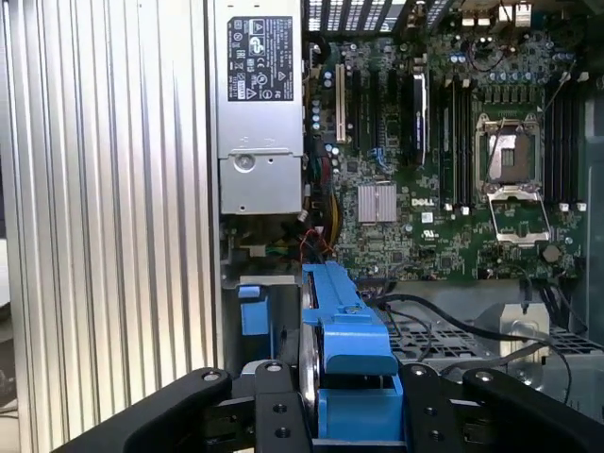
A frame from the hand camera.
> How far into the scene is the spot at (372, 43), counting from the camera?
I'd say 43.4 cm.
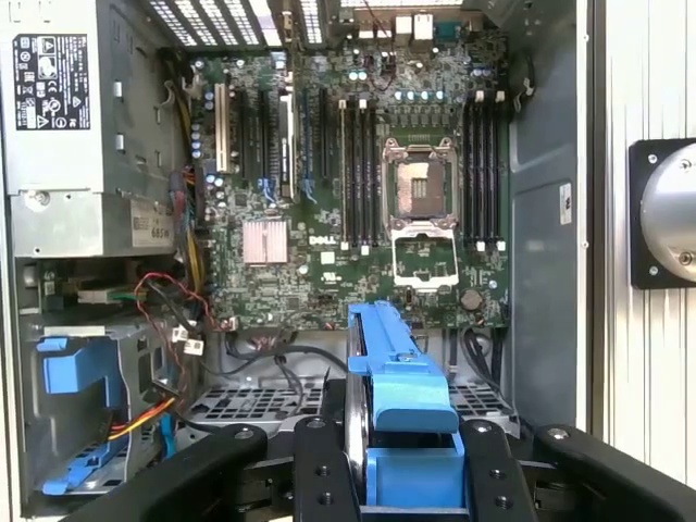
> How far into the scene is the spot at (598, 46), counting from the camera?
I'd say 29.2 cm.
